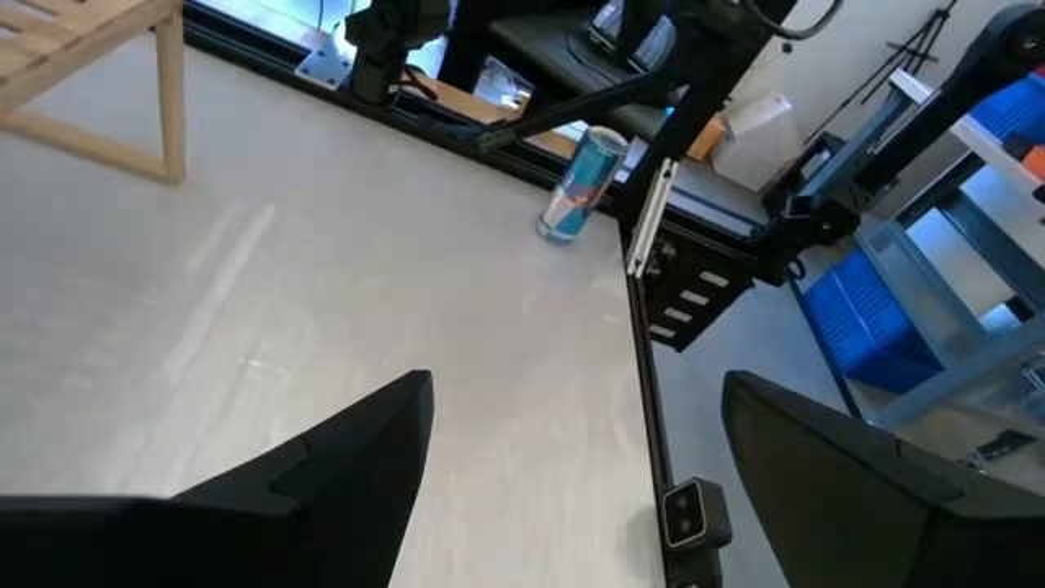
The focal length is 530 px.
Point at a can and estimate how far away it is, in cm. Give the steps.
Pixel: (600, 152)
Endpoints: (549, 240), (613, 130)
Apparent size = sqrt((613 - 549)^2 + (240 - 130)^2) = 127 px
Actual size: about 14.2 cm
Depth = focal length * actual size / apparent size = 530 * 14.2 / 127 = 59.3 cm
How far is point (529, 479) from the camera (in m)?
0.412
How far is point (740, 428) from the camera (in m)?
0.098
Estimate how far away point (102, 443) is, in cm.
30.8
